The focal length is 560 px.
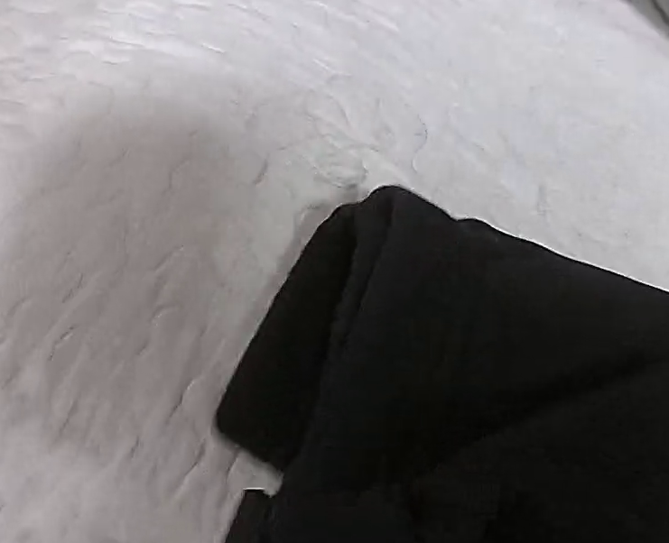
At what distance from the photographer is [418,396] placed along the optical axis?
5.18 inches

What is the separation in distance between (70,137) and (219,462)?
0.118 meters

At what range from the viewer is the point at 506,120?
230 mm

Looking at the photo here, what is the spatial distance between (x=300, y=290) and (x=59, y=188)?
8.7 cm

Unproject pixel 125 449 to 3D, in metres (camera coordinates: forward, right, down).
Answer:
(0.142, -0.059, 0.048)

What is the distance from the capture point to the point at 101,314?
153 millimetres

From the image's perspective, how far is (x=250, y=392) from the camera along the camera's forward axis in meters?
0.142

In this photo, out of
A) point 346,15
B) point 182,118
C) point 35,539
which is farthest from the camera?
point 346,15

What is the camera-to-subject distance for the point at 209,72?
0.198m

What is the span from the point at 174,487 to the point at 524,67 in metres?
0.241

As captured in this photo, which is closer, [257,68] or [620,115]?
[257,68]

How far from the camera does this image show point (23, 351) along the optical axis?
145mm

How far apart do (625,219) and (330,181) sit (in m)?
0.136

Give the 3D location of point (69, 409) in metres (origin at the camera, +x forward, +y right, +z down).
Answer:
(0.143, -0.076, 0.037)

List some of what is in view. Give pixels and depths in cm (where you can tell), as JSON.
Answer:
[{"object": "white quilted bed", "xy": [114, 129], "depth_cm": 17.7}, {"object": "black pants", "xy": [549, 400]}]

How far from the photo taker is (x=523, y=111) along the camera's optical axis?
0.237 m

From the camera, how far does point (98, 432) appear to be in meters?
0.142

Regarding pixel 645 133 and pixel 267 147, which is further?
pixel 645 133
